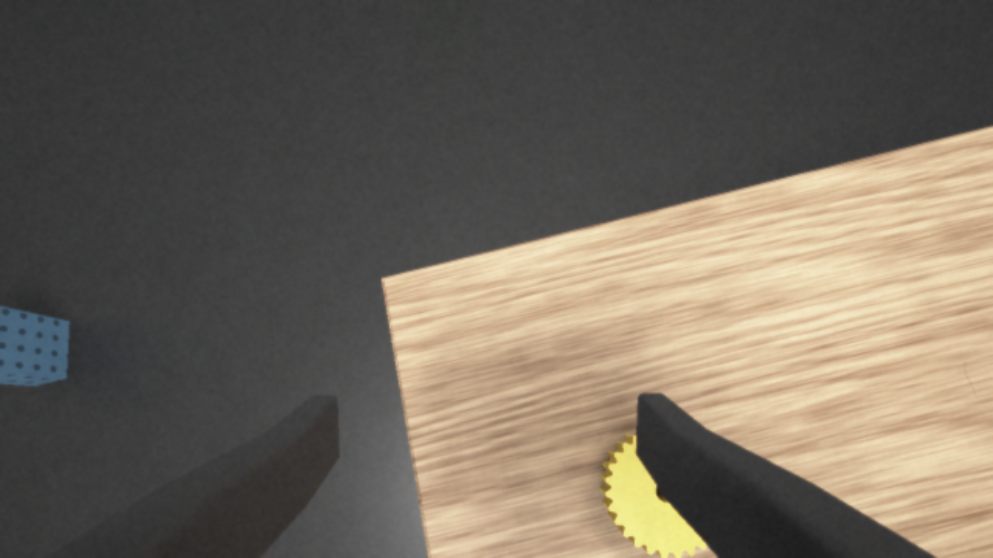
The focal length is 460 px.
Q1. The gear - up or down from the tool axis in the wrist image? Answer in a sentence.
A1. It has to go down to point at the gear.

Q2. Can you tell how far the gear is from the camera in mm? No need to be exact. Tell me briefly.
A2. Around 197 millimetres.

Q3. 32 millimetres forward along the gripper axis — would that still leave it short of the spot at <801, 403>? Answer yes or no.
A3. Yes

Q4. How far are the pincers' tips from the spot at <529, 405> in mm? No need to be exact. Tell me briefly.
A4. I estimate 84 millimetres.

Q5. How far away is the spot at <663, 363> from the hand's fingertips in mm? No need to be exact. Tell me briefly.
A5. I'd put it at 119 millimetres.

